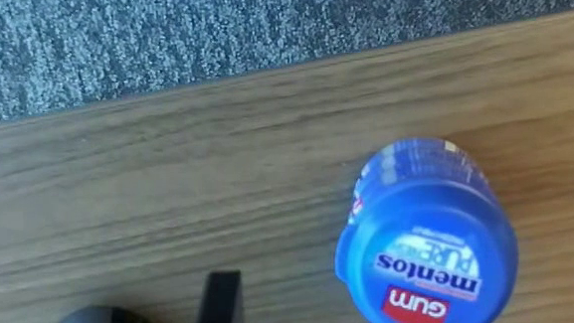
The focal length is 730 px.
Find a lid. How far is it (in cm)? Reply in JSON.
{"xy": [426, 250], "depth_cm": 22.3}
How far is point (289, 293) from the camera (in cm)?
34.4
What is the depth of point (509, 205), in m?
0.320
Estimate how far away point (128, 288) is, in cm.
35.5
